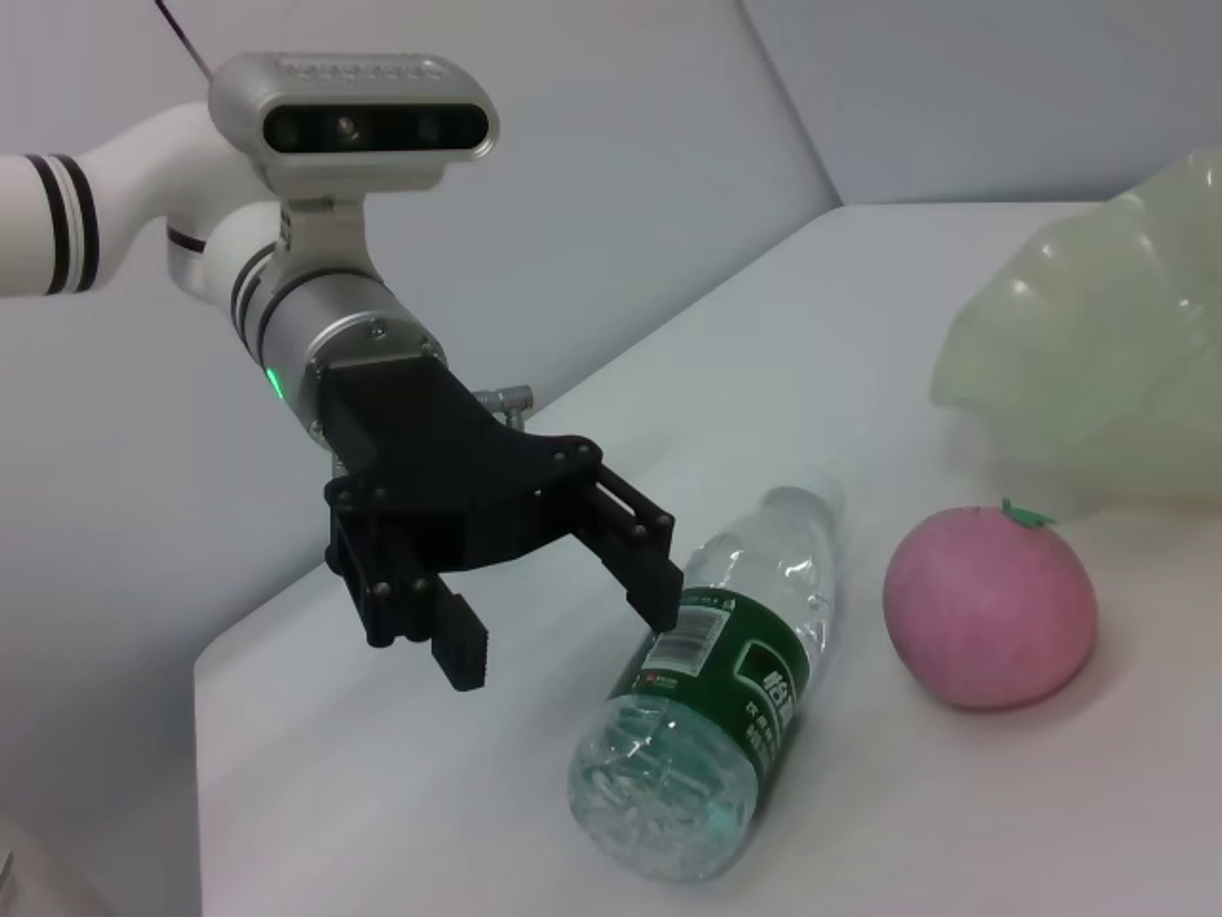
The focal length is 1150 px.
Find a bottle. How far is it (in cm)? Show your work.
Location: (676, 755)
Edges: (651, 634), (794, 706)
Size in the image = √((794 - 651)² + (706 - 634)²) = 160 px
Actual size ≈ 5.3 cm
Distance from the camera = focal length · actual size / size in the image = 1150 · 5.3 / 160 = 38.1 cm
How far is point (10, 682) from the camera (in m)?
0.803
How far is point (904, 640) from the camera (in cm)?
37.2
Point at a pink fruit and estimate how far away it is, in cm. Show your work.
Location: (990, 612)
Edges: (990, 509), (990, 707)
Size in the image = 707 - 509 = 198 px
Actual size ≈ 6.2 cm
Distance from the camera = focal length · actual size / size in the image = 1150 · 6.2 / 198 = 36.0 cm
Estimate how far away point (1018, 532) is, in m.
0.360
